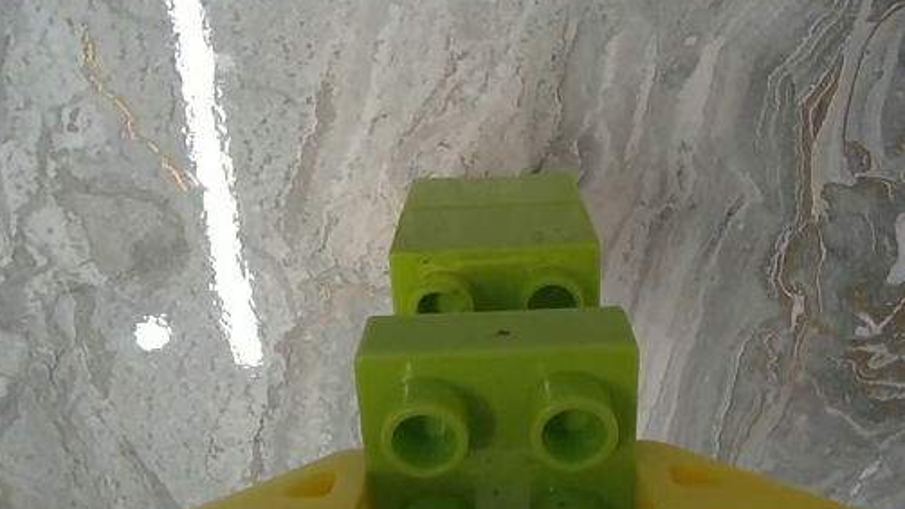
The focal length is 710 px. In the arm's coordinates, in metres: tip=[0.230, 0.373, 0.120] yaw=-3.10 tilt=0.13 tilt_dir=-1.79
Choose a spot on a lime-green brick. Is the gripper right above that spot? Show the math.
Lime-green brick: at (498, 414)
Where the gripper would land: (502, 478)
Gap right in the image ≈ 0.000 m
Gap up in the image ≈ 0.014 m
Image right, in the arm's axes = (cos(yaw), sin(yaw)) = (cos(-3.10), sin(-3.10)) = (-0.999, -0.042)
Image up, in the arm's axes = (-sin(yaw), cos(yaw)) = (0.042, -0.999)
Move = gap right · image right + gap up · image up = 0.000 · (-0.999, -0.042) + 0.014 · (0.042, -0.999) = (0.001, -0.014) m
Target = tip + move = (0.230, 0.373) + (0.001, -0.014) = (0.231, 0.359) m
Distance to move = √(0.001² + (-0.014)²) = 0.014 m
Lined up (within 0.02 m)? 0.014 < 0.02, so yes
